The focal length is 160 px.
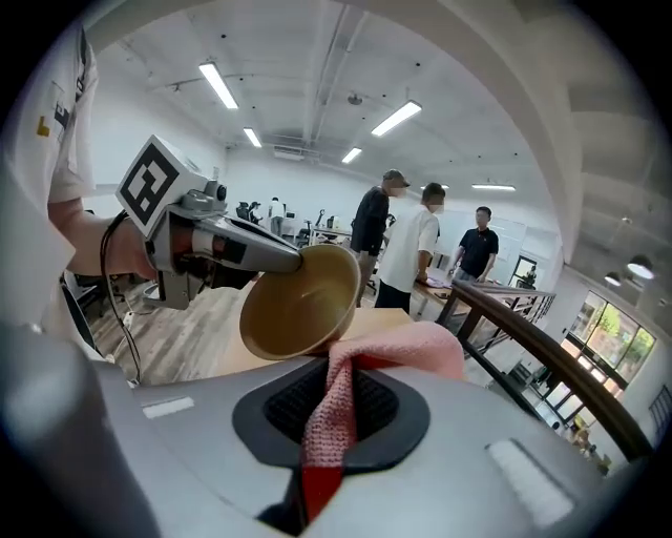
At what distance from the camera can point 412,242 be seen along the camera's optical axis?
3.815 feet

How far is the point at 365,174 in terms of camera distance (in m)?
5.285

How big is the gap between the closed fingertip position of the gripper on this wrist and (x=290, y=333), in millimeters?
65

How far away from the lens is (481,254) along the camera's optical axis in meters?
1.568

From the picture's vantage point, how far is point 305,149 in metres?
4.297

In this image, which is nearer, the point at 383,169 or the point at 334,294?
the point at 334,294

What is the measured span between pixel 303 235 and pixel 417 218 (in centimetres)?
474.5

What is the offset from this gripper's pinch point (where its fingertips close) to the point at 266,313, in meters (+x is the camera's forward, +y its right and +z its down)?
(0.052, -0.066, -0.010)

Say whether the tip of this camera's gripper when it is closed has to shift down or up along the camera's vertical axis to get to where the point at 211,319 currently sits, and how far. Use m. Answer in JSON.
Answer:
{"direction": "down", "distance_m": 0.507}

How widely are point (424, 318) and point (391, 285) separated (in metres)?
1.597

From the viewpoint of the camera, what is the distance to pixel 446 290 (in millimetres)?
1311

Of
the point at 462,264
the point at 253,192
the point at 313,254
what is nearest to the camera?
the point at 313,254

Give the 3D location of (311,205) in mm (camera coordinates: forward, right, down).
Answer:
(5417, -851, -2426)

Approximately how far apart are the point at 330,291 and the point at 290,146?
5868 millimetres

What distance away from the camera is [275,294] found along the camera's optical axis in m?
0.167

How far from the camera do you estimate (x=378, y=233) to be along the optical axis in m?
1.492

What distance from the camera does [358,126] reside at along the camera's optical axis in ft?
10.929

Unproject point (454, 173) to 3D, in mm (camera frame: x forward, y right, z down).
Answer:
(4283, 4193, -3489)

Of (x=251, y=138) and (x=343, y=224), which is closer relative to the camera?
(x=251, y=138)

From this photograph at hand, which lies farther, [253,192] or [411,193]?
[411,193]

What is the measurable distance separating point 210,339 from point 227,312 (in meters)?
0.484

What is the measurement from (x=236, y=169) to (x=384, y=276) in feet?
20.666

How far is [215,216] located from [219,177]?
653.7cm

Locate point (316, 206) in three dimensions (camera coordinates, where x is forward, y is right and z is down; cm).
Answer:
(545.2, -66.4, -239.5)

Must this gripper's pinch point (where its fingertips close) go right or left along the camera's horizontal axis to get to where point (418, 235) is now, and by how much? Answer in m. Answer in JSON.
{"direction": "right", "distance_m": 0.649}

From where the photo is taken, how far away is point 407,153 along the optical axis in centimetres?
427.7

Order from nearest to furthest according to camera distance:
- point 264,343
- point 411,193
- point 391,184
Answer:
point 264,343
point 391,184
point 411,193
